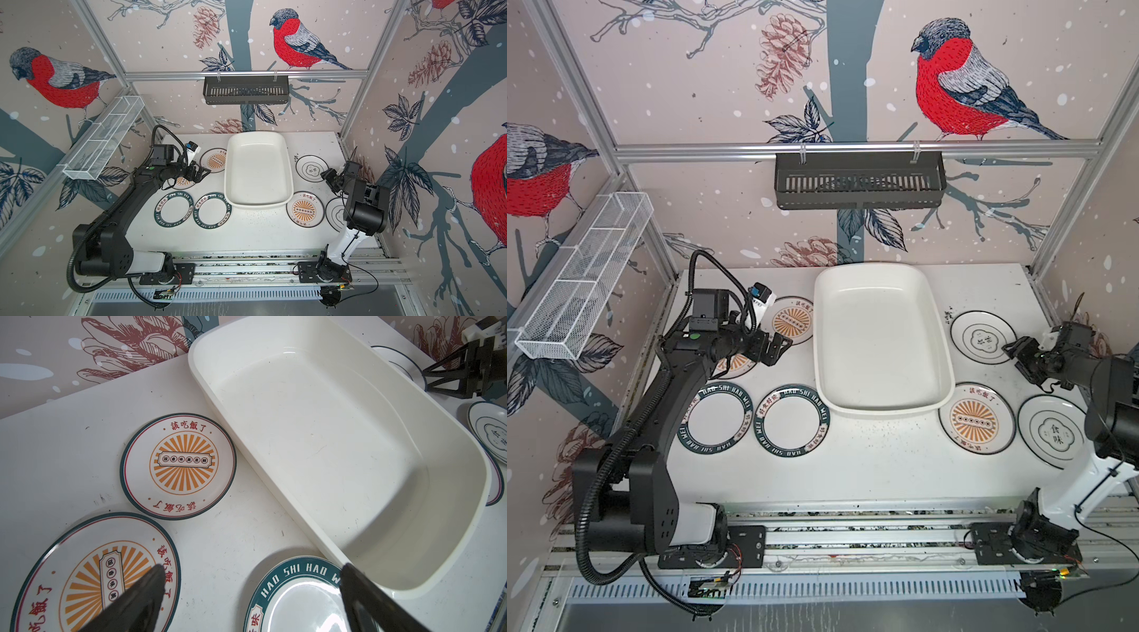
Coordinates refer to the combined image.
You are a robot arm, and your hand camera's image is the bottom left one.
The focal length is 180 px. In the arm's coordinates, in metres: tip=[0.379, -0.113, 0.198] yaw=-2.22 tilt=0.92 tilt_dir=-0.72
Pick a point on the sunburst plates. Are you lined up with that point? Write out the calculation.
Sunburst plates: at (178, 465)
Going straight down, the gripper lands at: (237, 567)
Gap right in the picture: about -0.104 m
Gap up in the picture: about 0.144 m
Picture right, in the arm's axes = (cos(yaw), sin(yaw)) = (cos(-2.22), sin(-2.22)) = (-0.605, -0.797)
Picture up, in the arm's axes = (-sin(yaw), cos(yaw)) = (0.797, -0.605)
Move = gap right * picture right + gap up * picture up = -0.104 * (-0.605, -0.797) + 0.144 * (0.797, -0.605) = (0.178, -0.004) m
New position = tip + move = (0.379, -0.113) + (0.178, -0.004) = (0.557, -0.117) m
Distance to move = sqrt(0.178^2 + (-0.004)^2) = 0.178 m
Lined up (within 0.02 m)? 0.178 >= 0.02, so no
